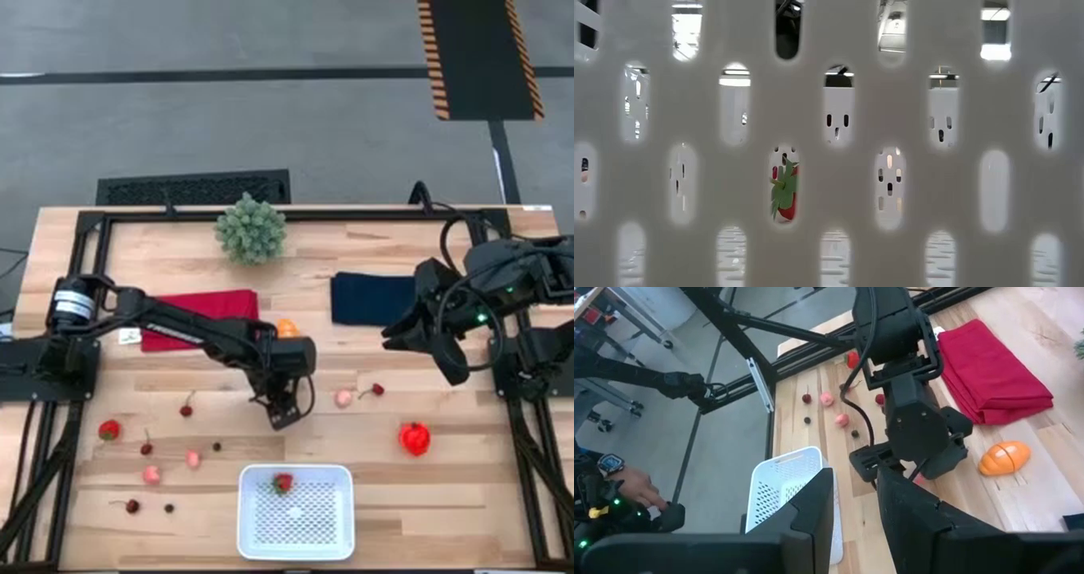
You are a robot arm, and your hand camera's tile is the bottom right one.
Measured from the camera, the white tupperware at (x=786, y=487) sits behind the spot at pixel (x=868, y=481) by 0.198 m.
Measured from the camera, the spot at pixel (x=773, y=329) sits behind the red folded cloth at (x=993, y=373) by 0.164 m.
Measured from the camera, the spot at pixel (x=597, y=419) sits behind the spot at pixel (x=653, y=438) by 0.645 m.
Measured from the camera, the spot at pixel (x=1054, y=352) sits behind the spot at pixel (x=767, y=527) by 0.406 m.
